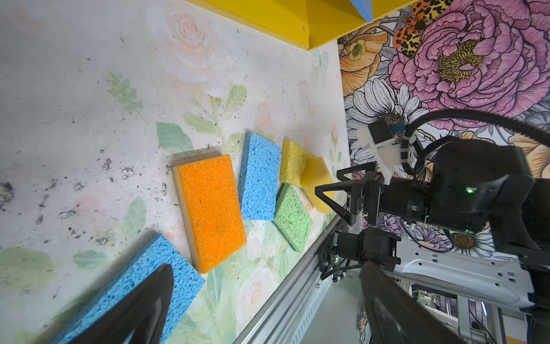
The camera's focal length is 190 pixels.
Q1. If I draw an arrow from the pale tan sponge near column 316, row 176 to the gripper, does it point left or right?
A1. left

Q2. If you index the photo as a matrix with rows counted from the top, does the green sponge near column 293, row 221 sit in a later row than the blue sponge near column 260, row 162?
A2. yes

Q3. If both were identical tools, which would look smaller to this wrist camera, the orange rectangular sponge near column 205, row 178 or the green sponge near column 293, row 221?
A3. the green sponge

Q4. Would the green sponge near column 293, row 221 have to shift left in the image to move horizontally toward the orange rectangular sponge near column 205, row 178?
A4. yes

Q5. Tracing a straight line with your finger from the green sponge near column 293, row 221 toward the orange rectangular sponge near column 205, row 178, do you move right or left?
A5. left

